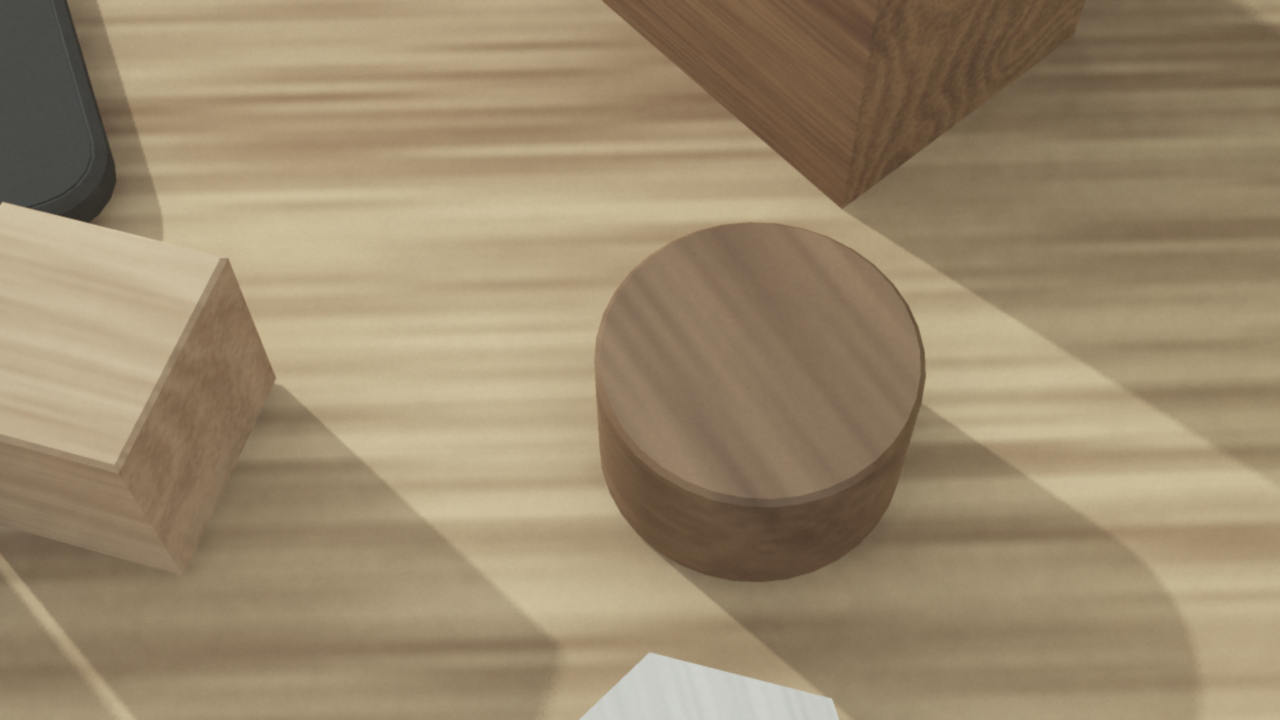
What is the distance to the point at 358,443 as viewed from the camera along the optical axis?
0.758ft

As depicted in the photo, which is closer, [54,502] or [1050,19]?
[54,502]

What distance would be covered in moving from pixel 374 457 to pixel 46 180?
0.224 feet

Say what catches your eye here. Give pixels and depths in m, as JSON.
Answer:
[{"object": "cylinder", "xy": [756, 399], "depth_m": 0.205}]

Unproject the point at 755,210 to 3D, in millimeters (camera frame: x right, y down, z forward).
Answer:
(18, -23, 251)

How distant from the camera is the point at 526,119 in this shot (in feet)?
0.86

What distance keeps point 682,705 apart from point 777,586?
34 millimetres

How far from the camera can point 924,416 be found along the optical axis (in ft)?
0.76

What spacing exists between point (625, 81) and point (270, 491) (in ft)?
0.29

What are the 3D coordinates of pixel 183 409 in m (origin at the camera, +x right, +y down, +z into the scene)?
(-0.058, 0.006, 0.207)

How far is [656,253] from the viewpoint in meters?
0.22

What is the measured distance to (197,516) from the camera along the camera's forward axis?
0.22m

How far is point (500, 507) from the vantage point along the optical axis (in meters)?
0.23

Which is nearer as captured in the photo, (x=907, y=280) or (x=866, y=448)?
(x=866, y=448)

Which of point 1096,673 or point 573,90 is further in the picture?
point 573,90

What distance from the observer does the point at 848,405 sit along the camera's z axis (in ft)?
0.67

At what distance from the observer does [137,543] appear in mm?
214

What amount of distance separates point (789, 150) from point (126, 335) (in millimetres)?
106
